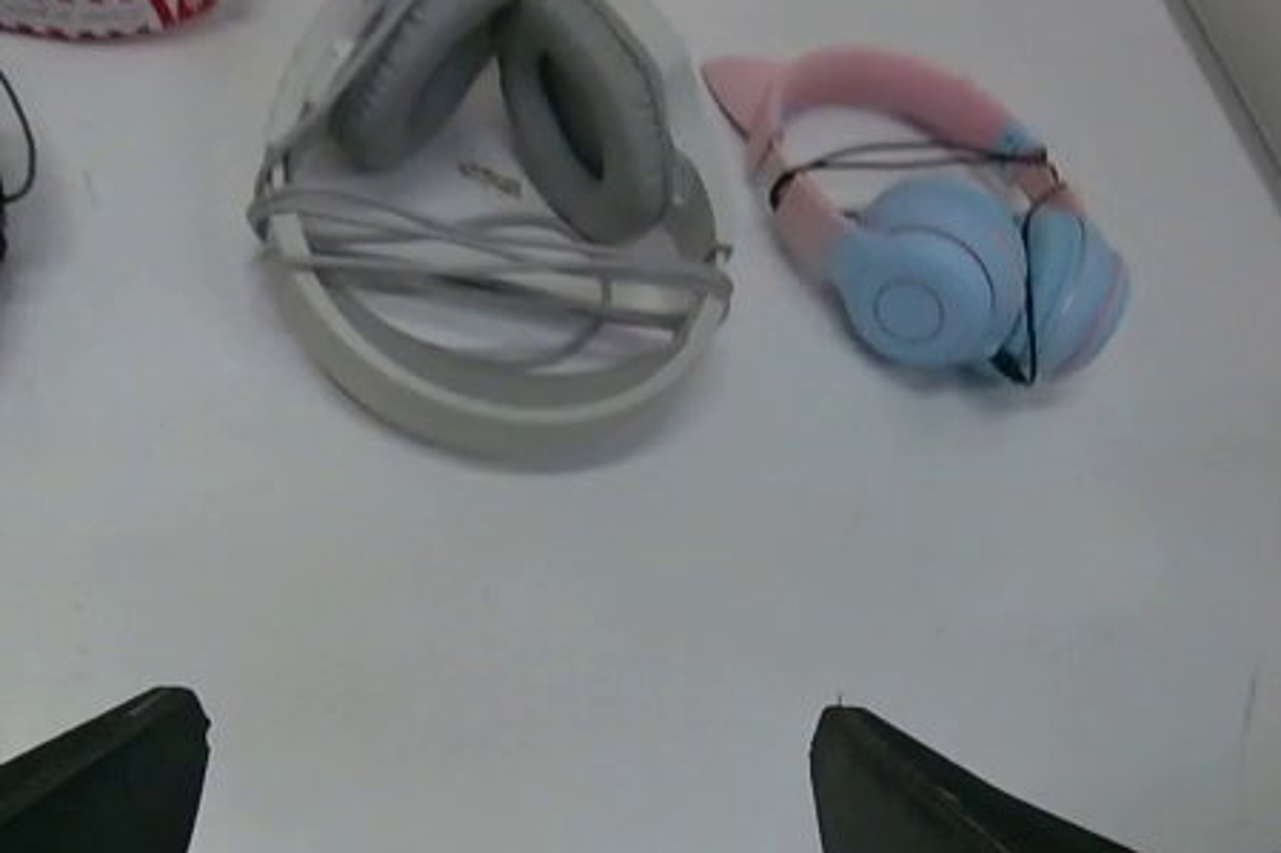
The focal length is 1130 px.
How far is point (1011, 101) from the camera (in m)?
0.669
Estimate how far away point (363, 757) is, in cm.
39.9
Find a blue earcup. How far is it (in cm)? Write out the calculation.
Pixel: (931, 255)
Edges: (834, 272), (1025, 272)
Span in the image = 1025 - 834 = 191 px
Actual span ≈ 8.3 cm
Depth = focal length * actual span / span in the image = 1130 * 8.3 / 191 = 49.1 cm
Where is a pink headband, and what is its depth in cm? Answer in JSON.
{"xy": [760, 95], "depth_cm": 59.7}
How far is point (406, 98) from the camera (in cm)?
43.5
